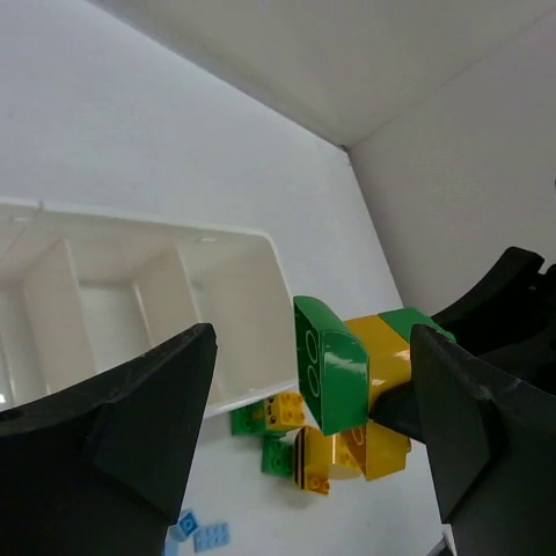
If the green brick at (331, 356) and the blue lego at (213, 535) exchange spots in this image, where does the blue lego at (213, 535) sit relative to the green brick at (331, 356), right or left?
right

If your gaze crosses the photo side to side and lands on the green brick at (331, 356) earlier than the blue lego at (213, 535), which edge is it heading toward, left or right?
left

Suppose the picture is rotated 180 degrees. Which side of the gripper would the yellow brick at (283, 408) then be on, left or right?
right

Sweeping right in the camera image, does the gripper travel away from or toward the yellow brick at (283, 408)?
away from

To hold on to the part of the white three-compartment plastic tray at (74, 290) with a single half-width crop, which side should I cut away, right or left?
right

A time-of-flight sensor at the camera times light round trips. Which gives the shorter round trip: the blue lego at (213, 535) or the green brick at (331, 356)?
the green brick

